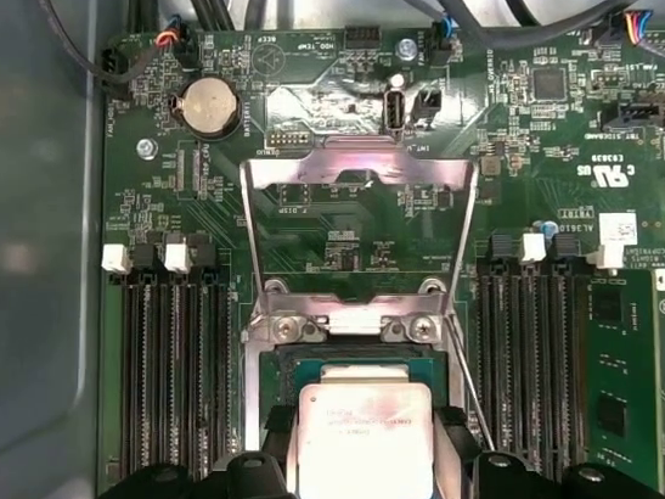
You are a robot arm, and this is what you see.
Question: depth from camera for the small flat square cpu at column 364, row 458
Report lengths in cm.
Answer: 15.3 cm.

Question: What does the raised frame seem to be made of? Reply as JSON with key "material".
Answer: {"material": "metal"}

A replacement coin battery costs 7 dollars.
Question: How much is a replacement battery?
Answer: 7 dollars

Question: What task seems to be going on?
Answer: Installing or removing a CPU

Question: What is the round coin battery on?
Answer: The round coin battery is on the green circuit board.

